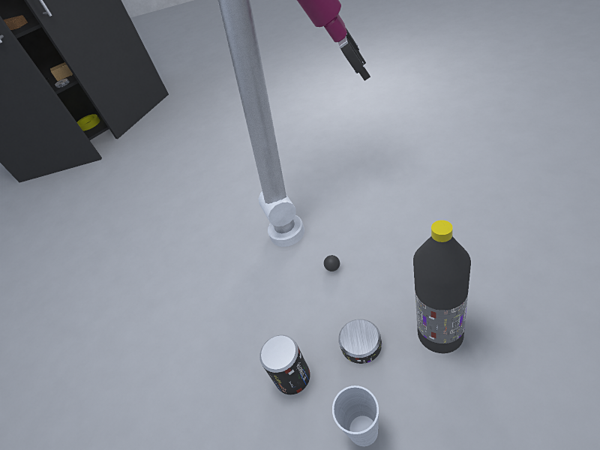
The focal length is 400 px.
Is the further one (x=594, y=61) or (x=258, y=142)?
(x=594, y=61)

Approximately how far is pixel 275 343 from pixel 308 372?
0.336 feet

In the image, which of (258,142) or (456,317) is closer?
(456,317)

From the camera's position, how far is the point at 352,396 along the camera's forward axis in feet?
2.224

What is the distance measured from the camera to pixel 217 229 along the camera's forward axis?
118.5cm

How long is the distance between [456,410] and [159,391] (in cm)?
60.1

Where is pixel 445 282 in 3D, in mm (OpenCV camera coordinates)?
(224, 88, 608)

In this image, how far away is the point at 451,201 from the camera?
1.039m

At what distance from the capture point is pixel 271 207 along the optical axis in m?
0.974

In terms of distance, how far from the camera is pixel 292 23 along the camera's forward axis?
7.543 feet

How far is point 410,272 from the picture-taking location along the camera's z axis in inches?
36.04

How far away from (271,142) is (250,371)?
496mm

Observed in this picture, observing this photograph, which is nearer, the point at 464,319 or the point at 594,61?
the point at 464,319

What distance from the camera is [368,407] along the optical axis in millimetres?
689

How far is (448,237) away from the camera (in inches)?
22.83

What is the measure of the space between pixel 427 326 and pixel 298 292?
1.080ft

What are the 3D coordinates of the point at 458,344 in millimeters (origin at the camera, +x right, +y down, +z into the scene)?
(304, 229, 759)
